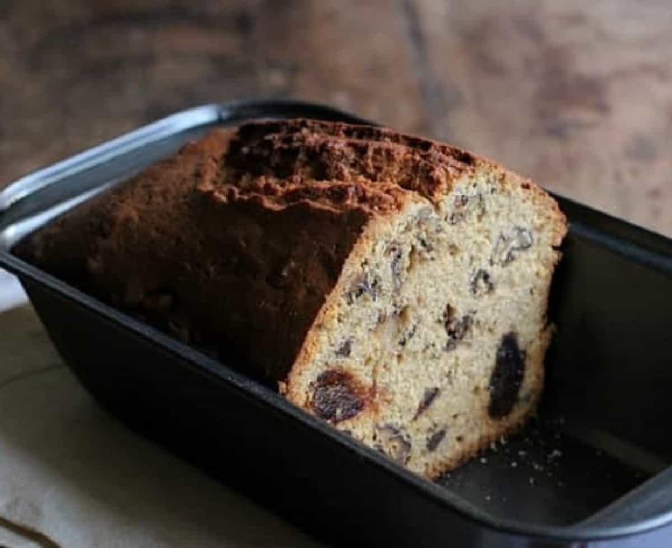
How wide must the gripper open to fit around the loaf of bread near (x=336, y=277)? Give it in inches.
About 3.3 inches
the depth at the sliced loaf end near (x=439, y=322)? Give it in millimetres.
About 610 millimetres
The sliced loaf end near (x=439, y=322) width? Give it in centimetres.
About 8.9 centimetres
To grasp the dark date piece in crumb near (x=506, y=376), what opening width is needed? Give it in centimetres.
About 0.9 centimetres
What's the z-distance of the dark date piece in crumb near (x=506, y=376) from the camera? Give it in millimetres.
About 643 millimetres
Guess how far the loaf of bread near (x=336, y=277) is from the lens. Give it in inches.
About 22.6 inches
